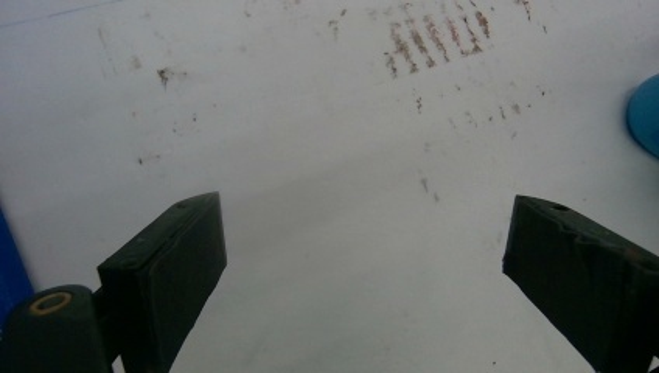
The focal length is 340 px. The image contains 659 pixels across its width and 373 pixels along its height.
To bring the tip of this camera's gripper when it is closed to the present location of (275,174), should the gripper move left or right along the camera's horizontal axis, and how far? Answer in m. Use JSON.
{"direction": "left", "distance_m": 0.037}

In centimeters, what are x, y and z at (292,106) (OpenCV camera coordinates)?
(-1.9, -4.1, 17.3)

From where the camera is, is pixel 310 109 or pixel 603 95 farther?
pixel 603 95

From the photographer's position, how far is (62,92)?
0.152 m

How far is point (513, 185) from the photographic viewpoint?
197 millimetres

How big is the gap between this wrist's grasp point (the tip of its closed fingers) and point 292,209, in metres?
0.063

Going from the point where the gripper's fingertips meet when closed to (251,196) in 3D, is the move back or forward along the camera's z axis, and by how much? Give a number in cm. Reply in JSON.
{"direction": "forward", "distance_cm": 5.3}

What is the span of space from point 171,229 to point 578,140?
23.6 centimetres

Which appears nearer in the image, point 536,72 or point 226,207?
point 226,207

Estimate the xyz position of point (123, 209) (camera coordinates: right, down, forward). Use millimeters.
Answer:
(-95, 10, 154)

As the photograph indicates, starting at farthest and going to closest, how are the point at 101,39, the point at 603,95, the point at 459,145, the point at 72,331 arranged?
the point at 603,95, the point at 459,145, the point at 101,39, the point at 72,331

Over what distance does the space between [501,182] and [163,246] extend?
0.608 feet

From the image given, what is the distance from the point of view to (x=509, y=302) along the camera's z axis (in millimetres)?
192

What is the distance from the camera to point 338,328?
17.1cm

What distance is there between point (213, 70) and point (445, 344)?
187 mm

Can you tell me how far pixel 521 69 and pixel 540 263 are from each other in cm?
16.7

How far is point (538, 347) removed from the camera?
194 mm

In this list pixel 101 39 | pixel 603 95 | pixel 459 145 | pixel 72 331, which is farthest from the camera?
pixel 603 95

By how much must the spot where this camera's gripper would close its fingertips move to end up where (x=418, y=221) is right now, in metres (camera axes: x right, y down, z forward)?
(0.039, 0.011, 0.070)

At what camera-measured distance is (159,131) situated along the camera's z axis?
0.159 m

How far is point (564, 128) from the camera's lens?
0.680ft

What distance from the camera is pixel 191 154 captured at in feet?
0.531

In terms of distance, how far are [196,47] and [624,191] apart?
26.8cm

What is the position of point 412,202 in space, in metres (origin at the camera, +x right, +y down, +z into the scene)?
(0.045, 0.009, 0.183)

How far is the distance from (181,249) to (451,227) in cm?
15.3

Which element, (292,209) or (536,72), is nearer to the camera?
(292,209)

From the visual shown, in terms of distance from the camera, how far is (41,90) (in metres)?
0.150
